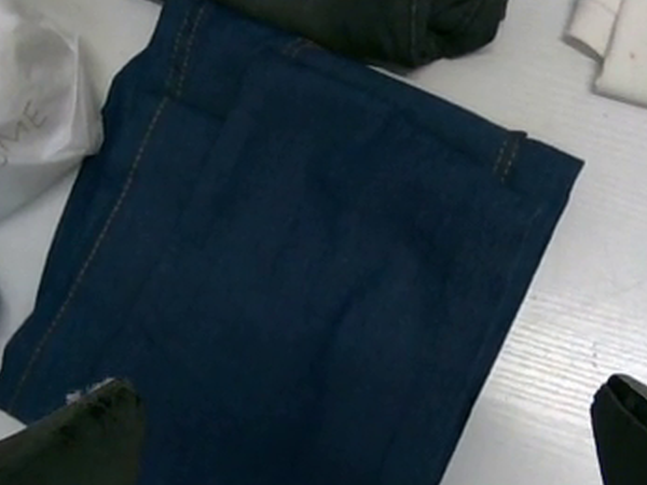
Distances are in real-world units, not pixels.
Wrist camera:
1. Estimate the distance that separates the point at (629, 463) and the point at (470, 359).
24.6 cm
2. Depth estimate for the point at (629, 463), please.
12.3 cm
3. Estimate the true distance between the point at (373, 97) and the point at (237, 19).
9.6 cm
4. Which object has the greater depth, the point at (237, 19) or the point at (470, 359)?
the point at (237, 19)
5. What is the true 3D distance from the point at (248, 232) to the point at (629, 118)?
22.0 cm
